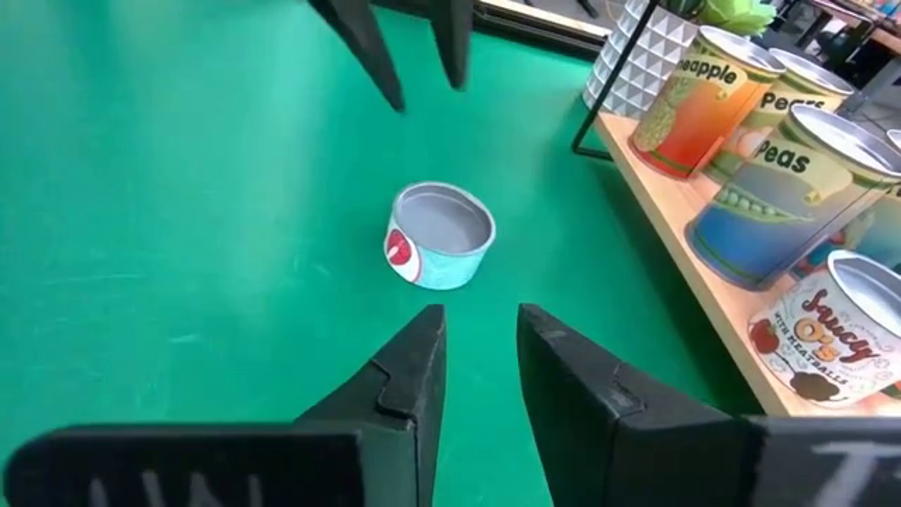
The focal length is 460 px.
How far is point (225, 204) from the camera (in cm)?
27.5
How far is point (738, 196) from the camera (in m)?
0.282
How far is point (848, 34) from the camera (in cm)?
258.0
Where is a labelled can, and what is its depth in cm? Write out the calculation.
Pixel: (724, 75)
Endpoints: (667, 81), (736, 125)
Apparent span = sqrt((736 - 667)^2 + (125 - 81)^2) = 82 px
Real span ≈ 5.9 cm
Depth = focal length * real span / apparent span = 460 * 5.9 / 82 = 33.1 cm
